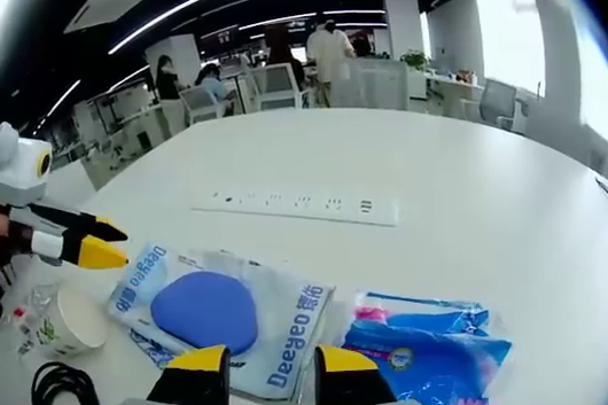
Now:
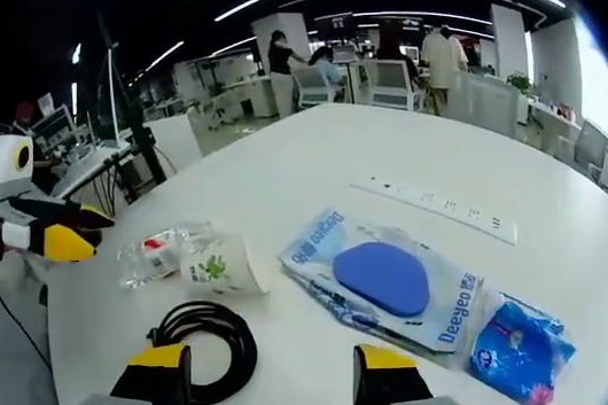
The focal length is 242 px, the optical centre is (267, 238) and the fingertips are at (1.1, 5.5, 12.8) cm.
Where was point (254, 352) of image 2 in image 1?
out of view
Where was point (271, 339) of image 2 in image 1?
[107, 393]
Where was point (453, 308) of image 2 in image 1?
[286, 338]
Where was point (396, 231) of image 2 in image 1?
[220, 253]
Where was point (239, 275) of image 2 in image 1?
[65, 335]
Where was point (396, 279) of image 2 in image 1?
[217, 312]
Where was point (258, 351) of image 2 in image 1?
out of view
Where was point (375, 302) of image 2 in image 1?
[193, 343]
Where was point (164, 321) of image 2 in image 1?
[34, 384]
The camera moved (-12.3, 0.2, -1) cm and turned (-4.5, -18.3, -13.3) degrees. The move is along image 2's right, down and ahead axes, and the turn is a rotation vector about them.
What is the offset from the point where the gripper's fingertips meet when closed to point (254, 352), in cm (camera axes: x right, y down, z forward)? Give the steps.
Same point in image 1: out of view, so can't triangulate
Estimated depth ≈ 20.2 cm
Right of the camera ≈ -1.2 cm
Down from the camera ≈ 10.4 cm
Offset = (right, down, depth) − fingertips = (-1.2, 10.4, 20.2) − (1.1, 5.5, 12.8) = (-2.3, 4.9, 7.4) cm
Between the fingers? no
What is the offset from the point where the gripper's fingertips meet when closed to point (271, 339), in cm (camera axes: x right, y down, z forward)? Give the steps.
Same point in image 1: (107, 393)
Lens distortion: too large to triangulate
Estimated depth ≈ 21.8 cm
Right of the camera ≈ 0.4 cm
Down from the camera ≈ 9.7 cm
Offset = (right, down, depth) − fingertips = (0.4, 9.7, 21.8) − (1.1, 5.5, 12.8) = (-0.7, 4.2, 9.0) cm
Between the fingers? no
